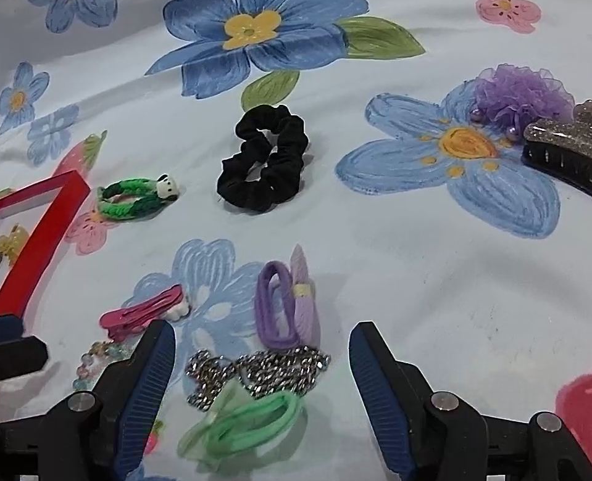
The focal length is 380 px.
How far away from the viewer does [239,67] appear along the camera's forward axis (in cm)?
37.2

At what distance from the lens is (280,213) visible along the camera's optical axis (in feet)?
0.78

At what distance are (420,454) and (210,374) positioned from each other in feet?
0.46

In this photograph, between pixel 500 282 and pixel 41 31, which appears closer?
pixel 500 282

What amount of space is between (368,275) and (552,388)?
4.28 inches

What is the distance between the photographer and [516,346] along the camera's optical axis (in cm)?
14.7

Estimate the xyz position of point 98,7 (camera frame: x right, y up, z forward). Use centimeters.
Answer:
(-27.9, 34.0, 42.1)

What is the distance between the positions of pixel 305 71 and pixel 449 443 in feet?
1.12

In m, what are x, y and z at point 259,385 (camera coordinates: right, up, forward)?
(-0.016, -0.070, 0.174)

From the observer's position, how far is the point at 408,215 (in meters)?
0.20

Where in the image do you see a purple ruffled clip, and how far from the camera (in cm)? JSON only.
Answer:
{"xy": [523, 95], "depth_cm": 21.2}

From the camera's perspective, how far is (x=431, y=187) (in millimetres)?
212

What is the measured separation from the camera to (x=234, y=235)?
0.24 meters

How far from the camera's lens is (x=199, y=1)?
0.43m

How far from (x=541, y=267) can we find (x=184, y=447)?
19.6 centimetres

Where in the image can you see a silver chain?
(257, 371)

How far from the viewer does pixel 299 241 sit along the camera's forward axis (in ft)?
0.72

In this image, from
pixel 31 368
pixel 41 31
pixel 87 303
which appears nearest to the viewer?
pixel 31 368

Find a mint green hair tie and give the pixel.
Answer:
[244, 427]

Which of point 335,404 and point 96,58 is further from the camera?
point 96,58
